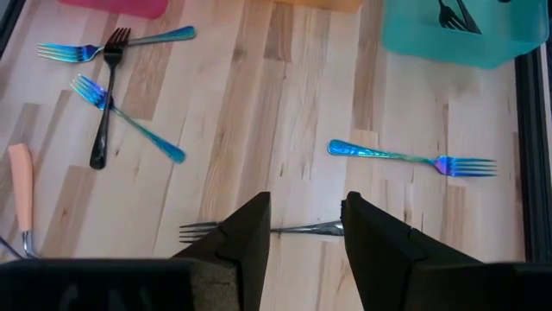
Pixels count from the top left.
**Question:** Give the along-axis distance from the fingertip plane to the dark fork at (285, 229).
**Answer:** 19.1 cm more.

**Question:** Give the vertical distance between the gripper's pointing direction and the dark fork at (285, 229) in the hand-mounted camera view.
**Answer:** Estimate: 14.5 cm down.

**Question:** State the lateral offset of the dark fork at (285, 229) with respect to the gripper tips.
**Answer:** Best guess: 0.4 cm left.

